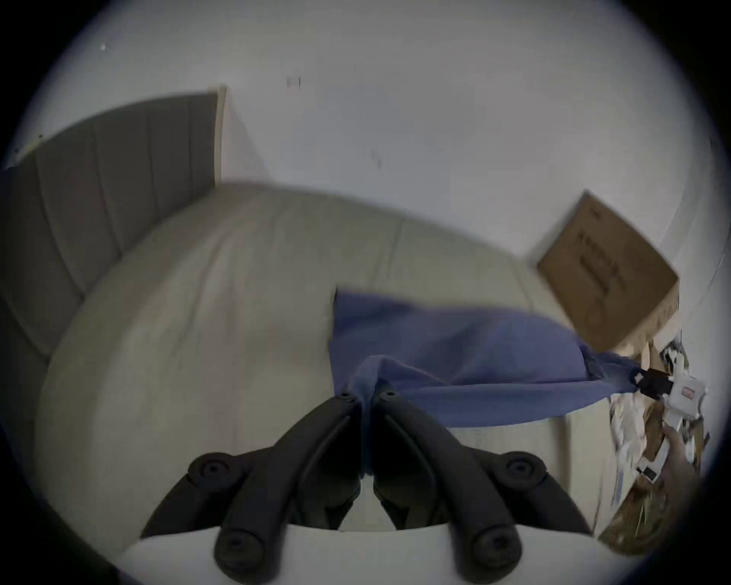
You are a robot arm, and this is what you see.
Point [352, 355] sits 272 millimetres from the camera.
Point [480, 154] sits 583 millimetres from the camera.
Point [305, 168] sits 658 millimetres from the camera.
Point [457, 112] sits 489 millimetres from the camera.
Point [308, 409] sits 215 millimetres from the camera.
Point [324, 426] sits 70 millimetres from the camera.
